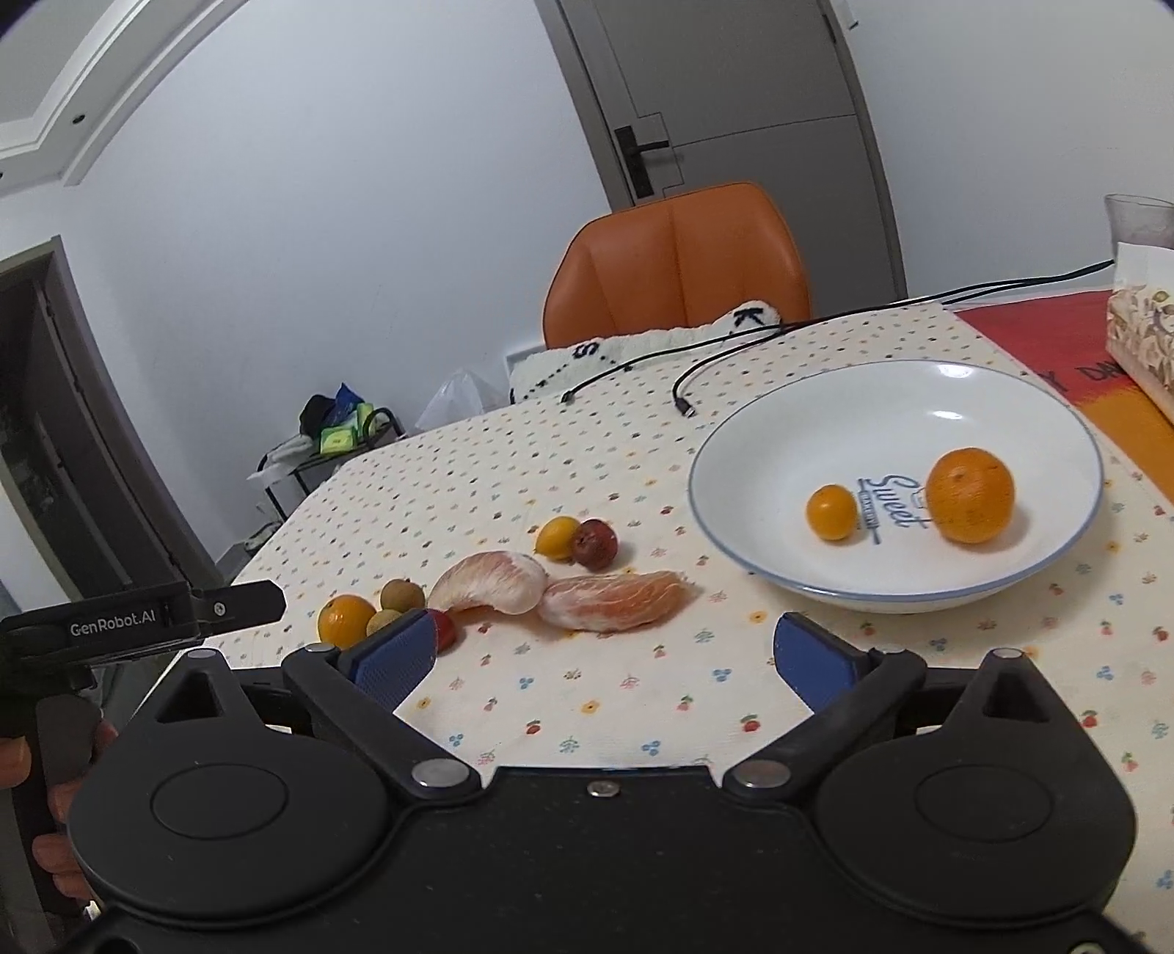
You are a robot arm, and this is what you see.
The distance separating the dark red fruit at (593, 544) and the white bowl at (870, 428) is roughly 18 cm.
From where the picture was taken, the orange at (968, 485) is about 19 cm away.
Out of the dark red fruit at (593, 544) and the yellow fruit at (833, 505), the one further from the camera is the dark red fruit.
